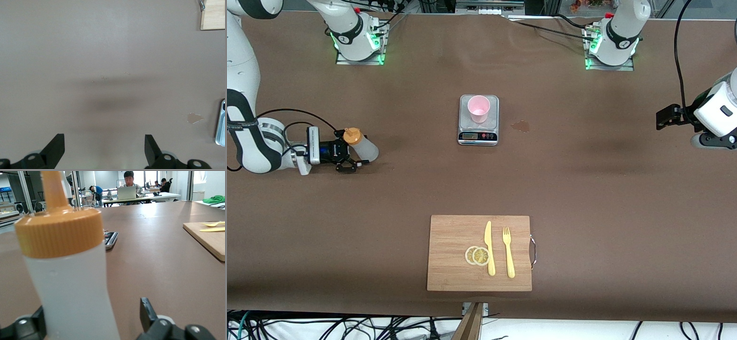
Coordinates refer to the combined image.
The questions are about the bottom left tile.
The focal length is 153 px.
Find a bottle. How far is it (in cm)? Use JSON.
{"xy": [76, 300], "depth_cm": 8.8}
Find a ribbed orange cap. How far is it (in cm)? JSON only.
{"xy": [60, 232], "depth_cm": 7.2}
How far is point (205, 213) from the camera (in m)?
0.857
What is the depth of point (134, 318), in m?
0.212
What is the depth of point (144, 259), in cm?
38.3
